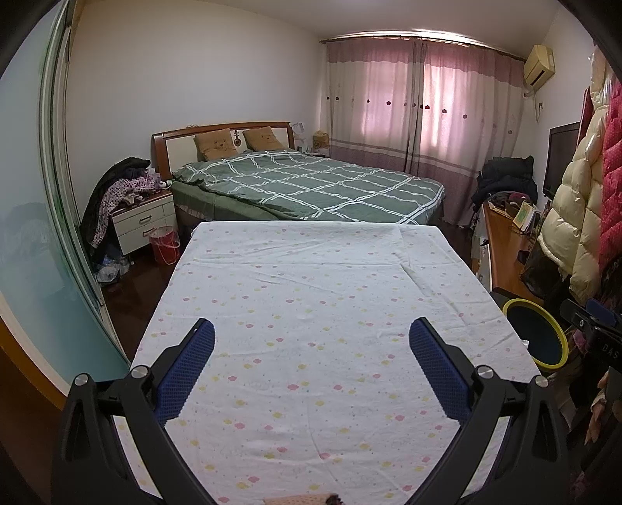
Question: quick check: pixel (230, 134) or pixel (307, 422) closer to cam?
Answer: pixel (307, 422)

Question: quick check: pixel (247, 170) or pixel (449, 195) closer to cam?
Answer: pixel (247, 170)

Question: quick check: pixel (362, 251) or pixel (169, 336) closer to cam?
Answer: pixel (169, 336)

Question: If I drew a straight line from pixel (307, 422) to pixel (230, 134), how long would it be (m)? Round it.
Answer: 2.7 meters

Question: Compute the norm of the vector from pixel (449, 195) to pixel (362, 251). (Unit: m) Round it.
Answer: 2.8 meters

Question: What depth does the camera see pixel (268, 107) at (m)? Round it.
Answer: 2.6 meters

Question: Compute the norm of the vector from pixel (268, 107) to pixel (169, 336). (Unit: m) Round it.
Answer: 3.2 meters

